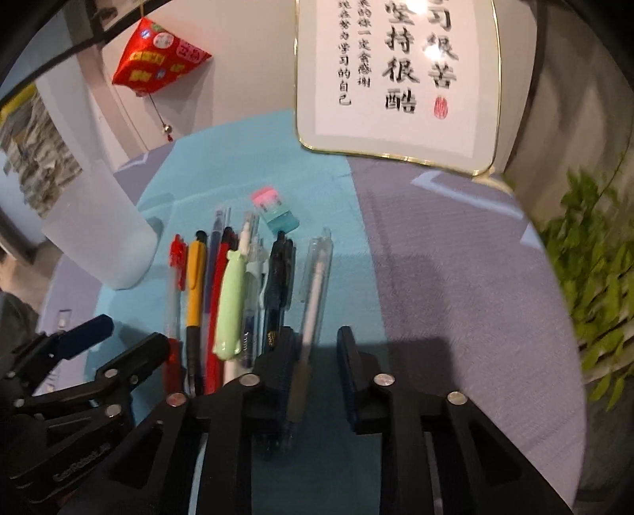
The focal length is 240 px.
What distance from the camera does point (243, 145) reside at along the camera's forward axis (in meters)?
0.254

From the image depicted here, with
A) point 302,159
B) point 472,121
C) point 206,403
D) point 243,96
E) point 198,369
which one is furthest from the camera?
point 243,96

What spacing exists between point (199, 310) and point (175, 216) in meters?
0.117

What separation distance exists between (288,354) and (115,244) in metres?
0.157

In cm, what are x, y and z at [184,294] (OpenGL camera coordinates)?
(-9.3, -1.7, -15.6)

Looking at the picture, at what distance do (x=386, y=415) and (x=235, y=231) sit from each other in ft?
0.525

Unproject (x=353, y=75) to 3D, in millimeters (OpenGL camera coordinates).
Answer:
(34, 173, -163)

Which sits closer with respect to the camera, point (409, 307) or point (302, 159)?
point (409, 307)

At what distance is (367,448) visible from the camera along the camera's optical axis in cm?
9.4

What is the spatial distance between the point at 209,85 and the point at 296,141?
0.388 m

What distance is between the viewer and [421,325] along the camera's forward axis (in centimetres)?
12.3

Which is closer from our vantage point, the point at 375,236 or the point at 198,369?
the point at 198,369

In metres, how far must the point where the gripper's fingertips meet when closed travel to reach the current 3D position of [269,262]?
0.056

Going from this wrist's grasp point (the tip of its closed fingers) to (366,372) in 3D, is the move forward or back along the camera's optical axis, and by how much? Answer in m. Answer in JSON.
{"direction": "back", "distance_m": 0.044}

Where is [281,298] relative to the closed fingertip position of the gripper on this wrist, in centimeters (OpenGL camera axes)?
(-2.0, 2.1, -0.9)

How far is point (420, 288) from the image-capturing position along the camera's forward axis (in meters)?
0.135

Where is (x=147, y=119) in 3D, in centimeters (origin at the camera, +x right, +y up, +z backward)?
(-44.1, 39.8, -43.7)

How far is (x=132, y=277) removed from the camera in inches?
6.38

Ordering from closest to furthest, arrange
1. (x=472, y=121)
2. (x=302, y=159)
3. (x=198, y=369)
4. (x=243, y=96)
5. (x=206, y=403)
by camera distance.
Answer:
(x=206, y=403)
(x=198, y=369)
(x=472, y=121)
(x=302, y=159)
(x=243, y=96)

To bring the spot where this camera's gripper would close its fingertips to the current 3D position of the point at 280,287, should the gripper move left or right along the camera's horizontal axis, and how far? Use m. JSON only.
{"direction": "left", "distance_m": 0.021}

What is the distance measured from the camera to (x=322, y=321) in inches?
5.27

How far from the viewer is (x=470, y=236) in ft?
0.485

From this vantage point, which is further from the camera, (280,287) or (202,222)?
(202,222)

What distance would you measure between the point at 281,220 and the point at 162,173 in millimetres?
223

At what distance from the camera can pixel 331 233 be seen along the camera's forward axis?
16.4 centimetres

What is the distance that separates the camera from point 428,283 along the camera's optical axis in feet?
0.445

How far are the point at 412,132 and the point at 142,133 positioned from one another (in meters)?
0.687
